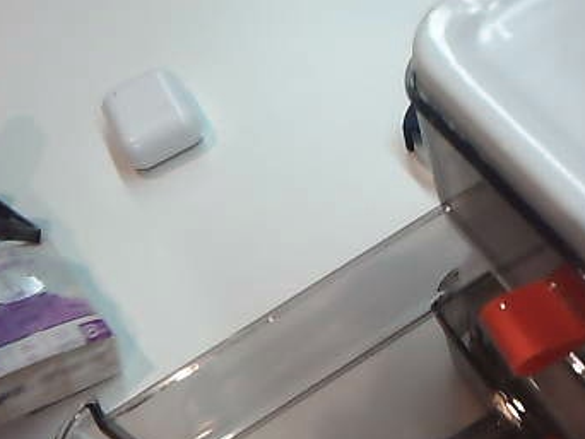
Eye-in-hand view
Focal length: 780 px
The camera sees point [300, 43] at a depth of 42.8 cm.
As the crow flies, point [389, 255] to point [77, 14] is 27.8 cm.
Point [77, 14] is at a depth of 49.6 cm.
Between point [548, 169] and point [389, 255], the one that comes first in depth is point [548, 169].
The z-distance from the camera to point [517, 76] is 16.0 cm.
